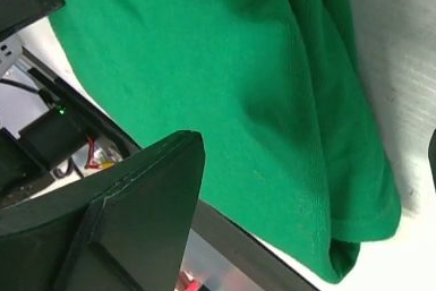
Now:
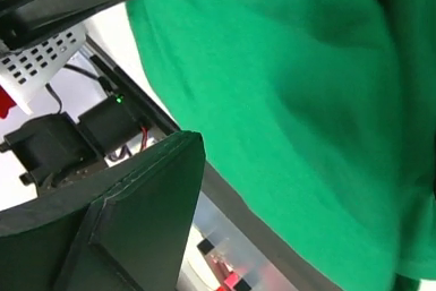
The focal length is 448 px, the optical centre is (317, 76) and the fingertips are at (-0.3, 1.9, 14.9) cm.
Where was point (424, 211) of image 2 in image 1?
[357, 176]
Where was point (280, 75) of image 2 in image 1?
[212, 59]
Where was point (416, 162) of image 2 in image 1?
[335, 128]
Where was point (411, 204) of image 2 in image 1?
[343, 170]
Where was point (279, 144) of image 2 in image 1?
[219, 127]
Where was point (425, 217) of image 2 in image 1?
[358, 182]
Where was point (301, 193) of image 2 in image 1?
[245, 172]
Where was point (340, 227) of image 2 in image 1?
[281, 196]
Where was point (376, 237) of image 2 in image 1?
[307, 195]
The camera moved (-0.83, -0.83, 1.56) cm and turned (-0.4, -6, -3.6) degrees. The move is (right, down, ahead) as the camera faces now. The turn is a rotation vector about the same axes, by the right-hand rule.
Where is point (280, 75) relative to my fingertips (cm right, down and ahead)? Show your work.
Same point in image 1: (212, 59)
Lens distortion: small
With the camera's turn undone = (212, 59) rotated by (0.4, 6, 3.6) degrees = (262, 51)
Parallax in y = 51 − 75 = -24 px
Pixels from centre = 51 − 76 = -25 px
Depth = (focal length × move down − pixels from centre × move ahead) / parallax = (448 × (-0.83) − (-25) × 1.56) / (-24) = (-371.84 − (-39)) / (-24) = -332.84 / (-24) = 13.9 cm
Right of the camera = (x − centre x) × depth / focal length = (280 − 317) × 13.9 / 448 = -1.1 cm
Down from the camera = (y − centre y) × depth / focal length = (75 − 76) × 13.9 / 448 = 0.0 cm
From the fingertips = (right, down, depth) − fingertips = (-1.1, 0.0, 13.9) − (-0.3, 1.9, 14.9) = (-0.8, -1.9, -1.0) cm
Is that point where the fingertips would close? no
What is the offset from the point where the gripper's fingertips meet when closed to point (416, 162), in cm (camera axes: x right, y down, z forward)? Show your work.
Same point in image 1: (335, 128)
Lens distortion: small
With the camera's turn undone = (335, 128) rotated by (0.4, 6, 3.6) degrees = (379, 128)
Parallax in x = 379 − 416 = -37 px
Pixels from centre = 379 − 317 = 62 px
Depth = (focal length × move right − pixels from centre × move ahead) / parallax = (448 × (-0.83) − 62 × 1.56) / (-37) = (-371.84 − 96.72) / (-37) = -468.56 / (-37) = 12.7 cm
Right of the camera = (x − centre x) × depth / focal length = (416 − 317) × 12.7 / 448 = 2.8 cm
Down from the camera = (y − centre y) × depth / focal length = (162 − 76) × 12.7 / 448 = 2.4 cm
From the fingertips = (right, down, depth) − fingertips = (2.8, 2.4, 12.7) − (-0.3, 1.9, 14.9) = (3.1, 0.5, -2.2) cm
Is that point where the fingertips would close? maybe
